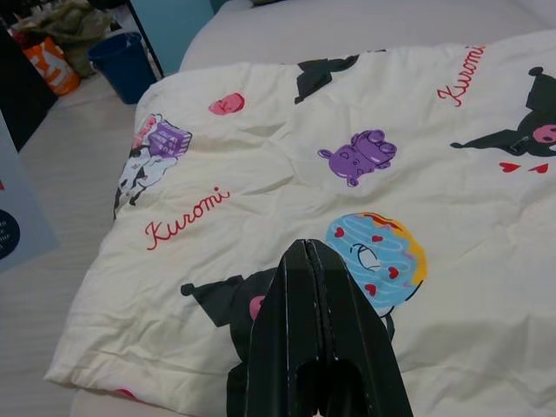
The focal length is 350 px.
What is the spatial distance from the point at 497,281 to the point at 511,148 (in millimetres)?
227

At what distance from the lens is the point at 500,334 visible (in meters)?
0.335

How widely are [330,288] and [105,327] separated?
450 mm

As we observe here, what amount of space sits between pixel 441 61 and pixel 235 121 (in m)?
0.385

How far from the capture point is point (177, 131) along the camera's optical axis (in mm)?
675

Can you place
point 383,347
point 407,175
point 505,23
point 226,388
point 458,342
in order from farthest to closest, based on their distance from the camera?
point 505,23, point 407,175, point 226,388, point 458,342, point 383,347

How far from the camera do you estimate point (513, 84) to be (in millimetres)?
578

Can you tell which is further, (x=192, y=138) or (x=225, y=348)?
(x=192, y=138)

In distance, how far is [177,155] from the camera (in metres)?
0.630

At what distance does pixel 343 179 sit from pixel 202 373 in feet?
1.024

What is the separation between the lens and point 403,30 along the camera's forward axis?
0.887m

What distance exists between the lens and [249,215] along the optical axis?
51.3 cm

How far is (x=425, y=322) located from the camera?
1.182 ft

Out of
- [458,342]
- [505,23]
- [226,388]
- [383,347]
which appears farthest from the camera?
[505,23]

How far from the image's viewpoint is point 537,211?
0.424 m

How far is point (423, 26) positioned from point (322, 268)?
0.986 meters

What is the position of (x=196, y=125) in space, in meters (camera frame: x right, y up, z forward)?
(-0.153, 0.151, 0.672)

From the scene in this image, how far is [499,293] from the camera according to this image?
36.0 centimetres

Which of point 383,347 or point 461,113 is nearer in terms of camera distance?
point 383,347

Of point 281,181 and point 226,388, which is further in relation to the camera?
point 281,181

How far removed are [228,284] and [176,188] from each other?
0.206 metres

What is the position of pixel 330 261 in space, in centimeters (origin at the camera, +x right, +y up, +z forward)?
(1.3, -1.4, 9.3)

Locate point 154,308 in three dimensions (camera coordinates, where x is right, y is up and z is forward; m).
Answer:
(-0.155, -0.127, 0.449)
